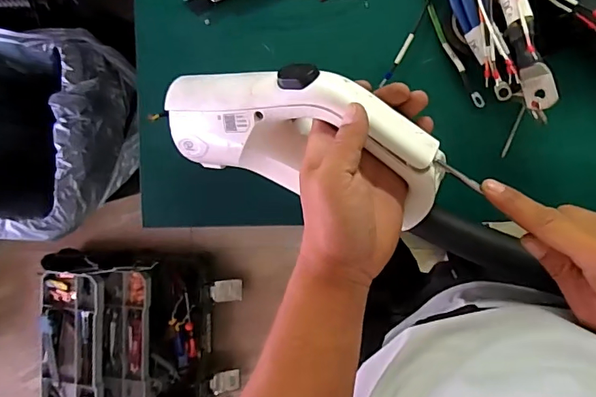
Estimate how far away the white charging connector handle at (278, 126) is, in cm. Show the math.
Edge pixels: (167, 89), (443, 177)
Real size ~ 22.5 cm
Size in pixels = sqrt((443 - 167)**2 + (177 - 89)**2) = 290 px
Focal length ~ 470 px
Distance = focal length * real size / size in pixels = 470 * 22.5 / 290 = 36.5 cm
